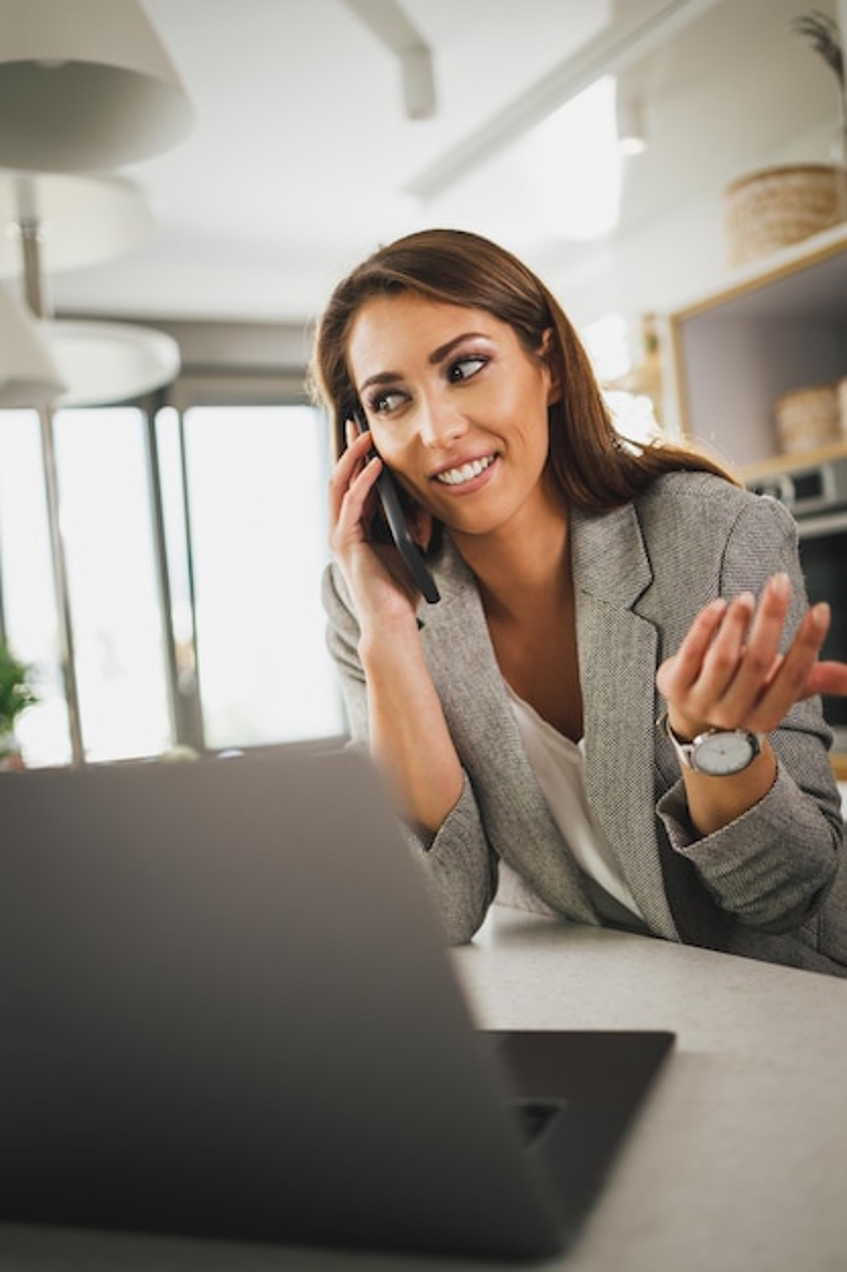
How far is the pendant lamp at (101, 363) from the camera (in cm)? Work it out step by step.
Endpoints: (52, 361), (180, 361)
True size ≈ 32.5 cm
Size in the image = 180 - 52 = 128 px
Focal length ≈ 1240 px
Depth = focal length · true size / size in the image = 1240 · 32.5 / 128 = 314.8 cm
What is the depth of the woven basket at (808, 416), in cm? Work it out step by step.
Endpoints: (808, 387), (808, 455)
True size ≈ 17.4 cm
Size in the image = 455 - 387 = 68 px
Depth = focal length · true size / size in the image = 1240 · 17.4 / 68 = 317.3 cm
